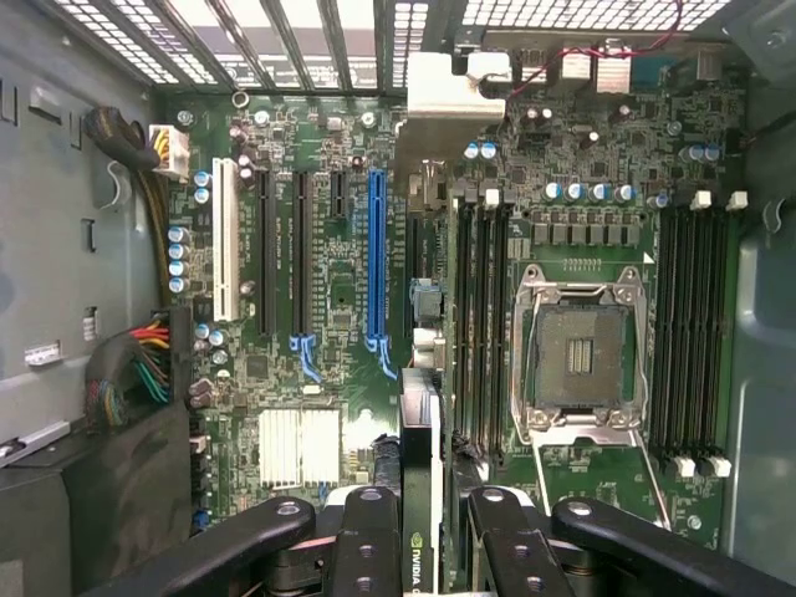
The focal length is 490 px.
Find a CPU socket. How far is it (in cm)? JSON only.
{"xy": [578, 332], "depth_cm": 27.6}
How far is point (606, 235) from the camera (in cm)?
27.1
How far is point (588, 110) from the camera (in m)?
0.269
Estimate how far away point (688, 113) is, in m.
0.271
